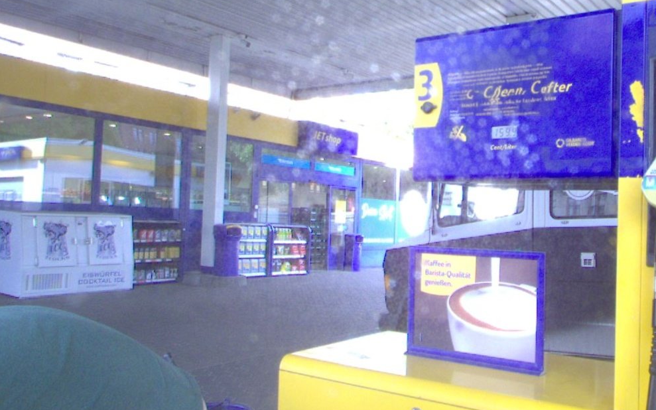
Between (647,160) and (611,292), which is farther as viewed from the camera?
(611,292)

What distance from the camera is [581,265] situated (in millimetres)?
5046

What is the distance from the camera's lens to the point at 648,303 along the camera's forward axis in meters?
4.76

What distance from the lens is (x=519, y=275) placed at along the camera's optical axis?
549 centimetres

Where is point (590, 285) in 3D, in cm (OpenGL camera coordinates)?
(222, -63, -508)

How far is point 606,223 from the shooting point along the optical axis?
50.3 inches

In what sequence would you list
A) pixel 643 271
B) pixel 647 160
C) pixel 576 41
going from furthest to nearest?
pixel 643 271 → pixel 576 41 → pixel 647 160

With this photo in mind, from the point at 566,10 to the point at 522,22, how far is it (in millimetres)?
92

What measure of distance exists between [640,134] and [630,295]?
4.03 m

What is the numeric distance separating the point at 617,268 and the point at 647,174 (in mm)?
4237

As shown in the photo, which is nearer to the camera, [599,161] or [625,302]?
[599,161]

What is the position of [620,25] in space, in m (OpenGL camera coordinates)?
(0.56, 0.32, -1.14)

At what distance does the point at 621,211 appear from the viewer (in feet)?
4.29

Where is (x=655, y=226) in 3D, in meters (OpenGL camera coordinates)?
(0.67, -0.04, -1.21)

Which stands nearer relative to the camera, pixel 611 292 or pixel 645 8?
pixel 645 8

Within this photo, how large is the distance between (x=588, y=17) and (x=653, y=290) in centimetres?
426

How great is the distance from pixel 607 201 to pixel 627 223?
8 cm

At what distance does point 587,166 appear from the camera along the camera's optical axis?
1.19 m

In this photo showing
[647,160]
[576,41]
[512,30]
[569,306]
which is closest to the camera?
[647,160]

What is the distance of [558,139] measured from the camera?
1.20 metres

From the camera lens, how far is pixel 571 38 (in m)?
1.42

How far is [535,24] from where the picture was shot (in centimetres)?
129

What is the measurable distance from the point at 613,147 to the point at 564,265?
14.3 ft
